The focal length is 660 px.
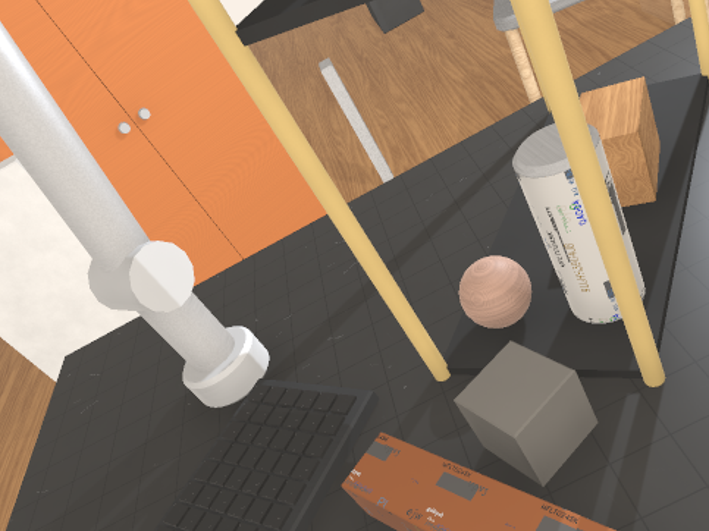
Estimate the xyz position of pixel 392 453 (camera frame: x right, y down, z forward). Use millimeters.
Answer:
(24, 119, 407)

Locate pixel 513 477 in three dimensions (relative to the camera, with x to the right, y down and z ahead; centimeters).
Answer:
(9.9, 13.2, 39.3)

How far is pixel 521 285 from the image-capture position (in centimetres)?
45.7

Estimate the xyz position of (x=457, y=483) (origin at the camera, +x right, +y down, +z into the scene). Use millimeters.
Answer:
(59, 125, 365)

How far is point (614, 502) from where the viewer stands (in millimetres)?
347

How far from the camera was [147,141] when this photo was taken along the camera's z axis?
177.9cm

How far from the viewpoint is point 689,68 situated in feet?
2.110

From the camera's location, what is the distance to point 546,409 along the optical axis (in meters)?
0.358

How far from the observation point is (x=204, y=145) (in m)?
1.852

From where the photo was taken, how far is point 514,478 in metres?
0.391

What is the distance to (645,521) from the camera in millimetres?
330

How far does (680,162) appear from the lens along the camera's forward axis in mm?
528
